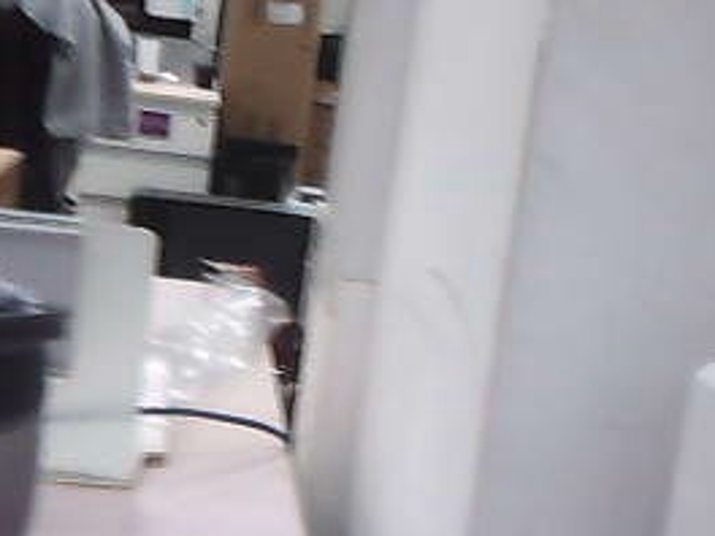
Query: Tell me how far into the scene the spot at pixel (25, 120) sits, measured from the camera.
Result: approx. 325.1 cm
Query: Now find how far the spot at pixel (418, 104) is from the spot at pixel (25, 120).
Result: approx. 271.4 cm
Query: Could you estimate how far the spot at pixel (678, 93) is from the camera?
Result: approx. 47.1 cm
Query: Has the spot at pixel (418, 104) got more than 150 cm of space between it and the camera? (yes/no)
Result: no
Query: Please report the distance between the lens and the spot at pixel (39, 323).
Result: approx. 44.7 cm
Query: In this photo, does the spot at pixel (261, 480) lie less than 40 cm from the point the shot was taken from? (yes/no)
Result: no
